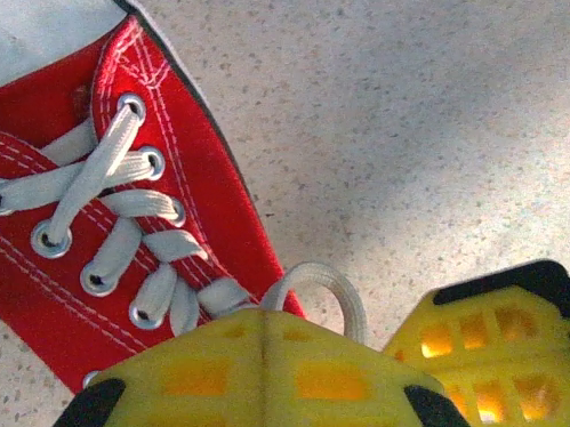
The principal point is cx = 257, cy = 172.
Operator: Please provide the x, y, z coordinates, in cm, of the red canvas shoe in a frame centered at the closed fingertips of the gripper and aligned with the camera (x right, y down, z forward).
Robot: [-4.6, -3.0, 1.8]
